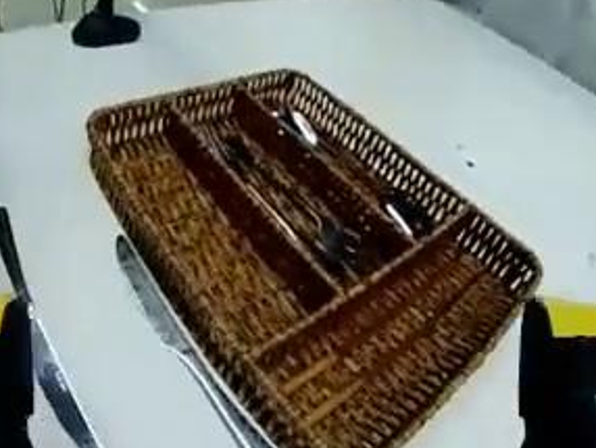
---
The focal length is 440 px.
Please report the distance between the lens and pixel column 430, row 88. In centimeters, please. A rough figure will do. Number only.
64

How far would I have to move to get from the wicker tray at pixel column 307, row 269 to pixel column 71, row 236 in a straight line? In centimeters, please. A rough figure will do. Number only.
19

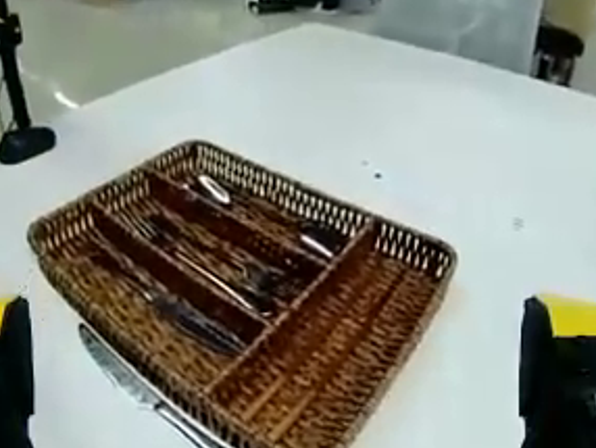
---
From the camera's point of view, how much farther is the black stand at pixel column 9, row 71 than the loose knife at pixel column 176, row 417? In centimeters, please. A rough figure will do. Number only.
40

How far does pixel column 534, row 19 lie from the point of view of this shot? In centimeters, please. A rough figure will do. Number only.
89

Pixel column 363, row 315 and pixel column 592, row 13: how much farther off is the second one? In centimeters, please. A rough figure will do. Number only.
123

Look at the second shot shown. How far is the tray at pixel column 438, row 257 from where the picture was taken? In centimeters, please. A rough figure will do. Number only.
43

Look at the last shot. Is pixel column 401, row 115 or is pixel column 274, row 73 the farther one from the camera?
pixel column 274, row 73

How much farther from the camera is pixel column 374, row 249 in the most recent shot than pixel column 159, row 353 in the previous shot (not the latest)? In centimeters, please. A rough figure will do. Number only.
18

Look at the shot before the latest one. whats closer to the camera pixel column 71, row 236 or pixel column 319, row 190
pixel column 71, row 236

